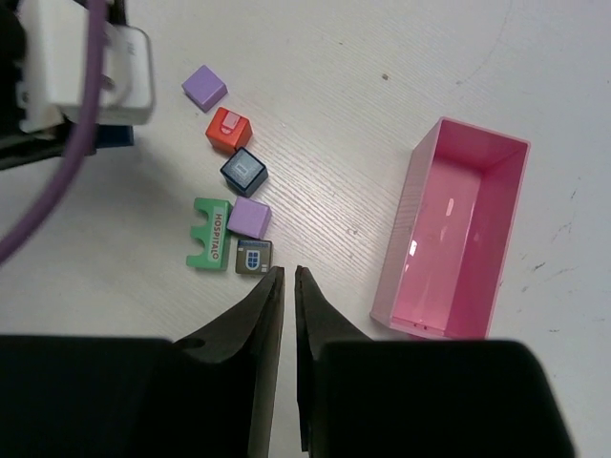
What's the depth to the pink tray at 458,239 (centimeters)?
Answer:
The distance between the lens and the pink tray at 458,239 is 35.0 centimeters.
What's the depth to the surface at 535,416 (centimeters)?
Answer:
The distance between the lens and the surface at 535,416 is 3.0 centimeters.
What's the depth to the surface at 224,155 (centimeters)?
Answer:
The distance between the lens and the surface at 224,155 is 35.5 centimeters.
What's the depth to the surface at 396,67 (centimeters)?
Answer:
The distance between the lens and the surface at 396,67 is 37.1 centimeters.
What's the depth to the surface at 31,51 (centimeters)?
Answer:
The distance between the lens and the surface at 31,51 is 16.9 centimeters.
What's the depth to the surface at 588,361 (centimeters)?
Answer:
The distance between the lens and the surface at 588,361 is 34.3 centimeters.
